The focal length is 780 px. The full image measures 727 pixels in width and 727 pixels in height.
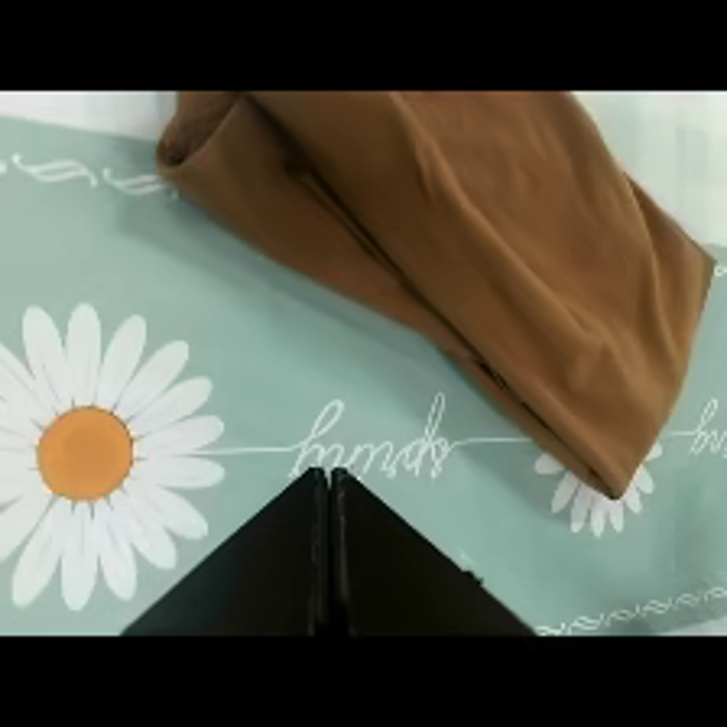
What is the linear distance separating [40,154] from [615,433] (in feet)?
1.06

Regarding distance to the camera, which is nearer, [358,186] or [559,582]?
[358,186]

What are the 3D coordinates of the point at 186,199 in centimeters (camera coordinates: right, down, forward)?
(-6.7, -7.7, 34.1)

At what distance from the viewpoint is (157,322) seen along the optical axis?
0.33m

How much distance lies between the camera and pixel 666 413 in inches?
18.01

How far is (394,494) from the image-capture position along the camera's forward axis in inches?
15.67

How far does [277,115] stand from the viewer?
341mm

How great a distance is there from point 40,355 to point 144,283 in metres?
0.05

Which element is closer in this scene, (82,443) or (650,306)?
(82,443)

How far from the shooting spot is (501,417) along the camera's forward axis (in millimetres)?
440

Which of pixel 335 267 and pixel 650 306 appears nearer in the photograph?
pixel 335 267

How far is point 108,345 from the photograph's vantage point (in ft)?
1.05

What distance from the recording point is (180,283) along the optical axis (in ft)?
1.11

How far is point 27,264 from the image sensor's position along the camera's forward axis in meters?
0.30

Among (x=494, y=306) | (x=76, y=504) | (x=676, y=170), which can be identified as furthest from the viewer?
(x=676, y=170)

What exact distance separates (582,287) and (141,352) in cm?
25.5

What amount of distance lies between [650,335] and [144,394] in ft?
0.99

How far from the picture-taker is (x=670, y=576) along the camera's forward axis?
522 mm

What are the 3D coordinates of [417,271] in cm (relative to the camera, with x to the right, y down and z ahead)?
(3.8, -5.1, 38.1)

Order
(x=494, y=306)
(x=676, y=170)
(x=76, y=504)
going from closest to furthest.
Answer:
(x=76, y=504)
(x=494, y=306)
(x=676, y=170)

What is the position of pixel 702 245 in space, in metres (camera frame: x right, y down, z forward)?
(0.256, -0.092, 0.549)

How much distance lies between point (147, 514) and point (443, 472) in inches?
6.38

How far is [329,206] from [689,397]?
0.31 metres
